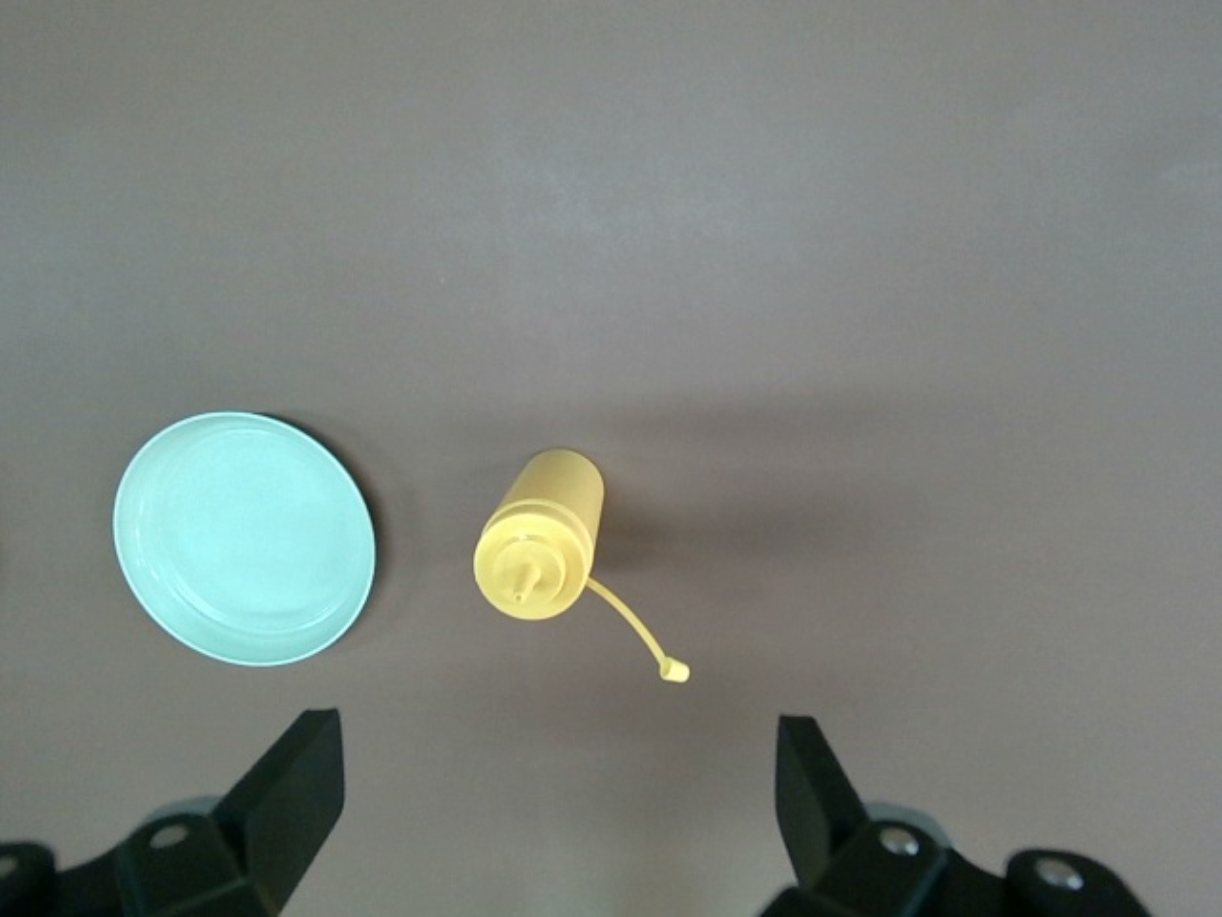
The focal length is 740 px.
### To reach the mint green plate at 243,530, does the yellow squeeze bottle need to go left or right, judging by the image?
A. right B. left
B. left

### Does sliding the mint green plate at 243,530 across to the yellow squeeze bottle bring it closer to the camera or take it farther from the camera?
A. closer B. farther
A. closer

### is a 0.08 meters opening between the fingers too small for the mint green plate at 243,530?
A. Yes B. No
A. Yes

